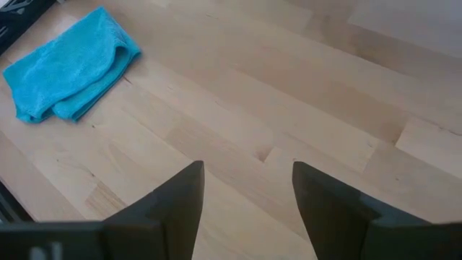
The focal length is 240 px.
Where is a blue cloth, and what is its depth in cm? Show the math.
Position in the image: (60, 79)
Edges: (16, 110), (129, 36)
Size in pixels = sqrt((129 - 16)^2 + (110 - 36)^2) = 135 px
Actual size: about 22.9 cm
Depth = focal length * actual size / size in pixels = 240 * 22.9 / 135 = 40.7 cm
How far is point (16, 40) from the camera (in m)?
0.475
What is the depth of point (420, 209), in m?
0.238
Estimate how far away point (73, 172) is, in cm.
33.5
